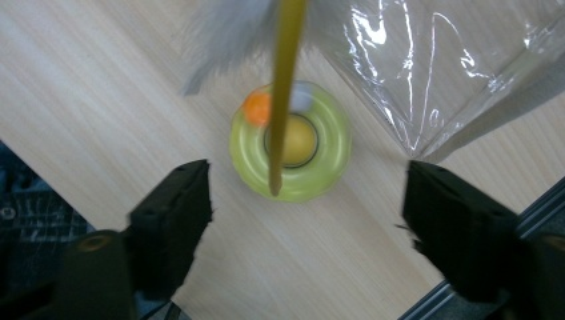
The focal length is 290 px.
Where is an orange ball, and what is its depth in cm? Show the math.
Position in the image: (257, 100)
Edge pixels: (256, 91), (256, 126)
Apparent size = 126 - 91 = 35 px
Actual size ≈ 2.3 cm
Depth = focal length · actual size / apparent size = 290 · 2.3 / 35 = 19.1 cm
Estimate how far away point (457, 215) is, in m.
0.071
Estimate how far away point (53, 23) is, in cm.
22.2
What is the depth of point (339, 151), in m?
0.205
